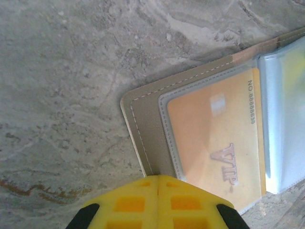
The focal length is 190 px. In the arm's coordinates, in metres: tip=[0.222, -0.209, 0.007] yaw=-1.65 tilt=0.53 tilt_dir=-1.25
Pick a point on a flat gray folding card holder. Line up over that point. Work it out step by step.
Flat gray folding card holder: pixel (147, 112)
Spot straight below the gripper: (154, 182)
Offset right in the image ~ -0.005 m
Offset up in the image ~ 0.038 m
Image right, in the arm's axes = (cos(yaw), sin(yaw)) = (cos(-1.65), sin(-1.65)) = (-0.079, -0.997)
Image up, in the arm's axes = (-sin(yaw), cos(yaw)) = (0.997, -0.079)
Move = offset right * image right + offset up * image up = -0.005 * (-0.079, -0.997) + 0.038 * (0.997, -0.079) = (0.038, 0.002) m
Target = tip + move = (0.222, -0.209) + (0.038, 0.002) = (0.260, -0.207) m
Length of the move = sqrt(0.038**2 + 0.002**2) = 0.038 m
Lined up already (within 0.02 m)? 0.038 >= 0.02, so no
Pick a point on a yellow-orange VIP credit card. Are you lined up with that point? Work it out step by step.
Yellow-orange VIP credit card: pixel (210, 138)
Spot straight below the gripper: (154, 182)
Offset right in the image ~ 0.028 m
Offset up in the image ~ 0.021 m
Image right, in the arm's axes = (cos(yaw), sin(yaw)) = (cos(-1.65), sin(-1.65)) = (-0.079, -0.997)
Image up, in the arm's axes = (-sin(yaw), cos(yaw)) = (0.997, -0.079)
Move = offset right * image right + offset up * image up = 0.028 * (-0.079, -0.997) + 0.021 * (0.997, -0.079) = (0.019, -0.030) m
Target = tip + move = (0.222, -0.209) + (0.019, -0.030) = (0.241, -0.239) m
Length of the move = sqrt(0.019**2 + (-0.030)**2) = 0.036 m
Lined up (within 0.02 m)? 0.036 >= 0.02, so no
